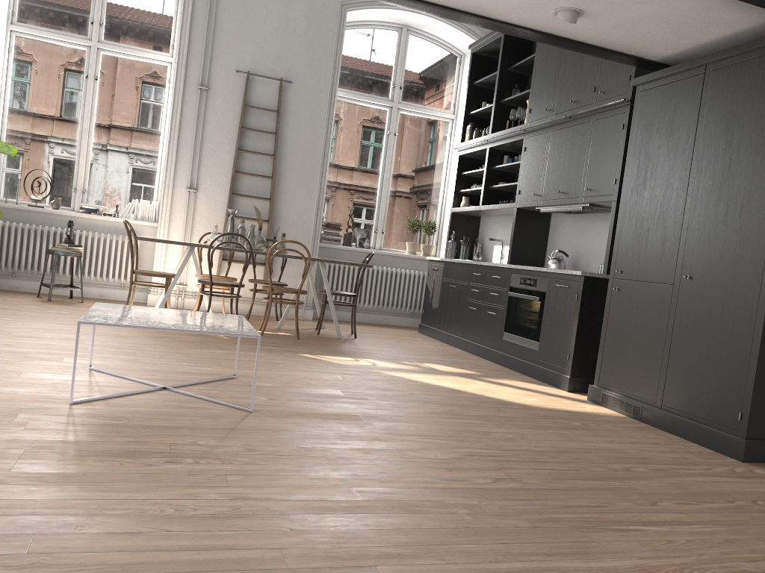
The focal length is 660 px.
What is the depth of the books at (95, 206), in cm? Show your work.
Edge pixels: (80, 205), (107, 207)
Actual span ≈ 30.1 cm
Span in pixels = sqrt((107 - 80)^2 + (207 - 205)^2) = 27 px
Depth = focal length * actual span / span in pixels = 660 * 30.1 / 27 = 735.8 cm
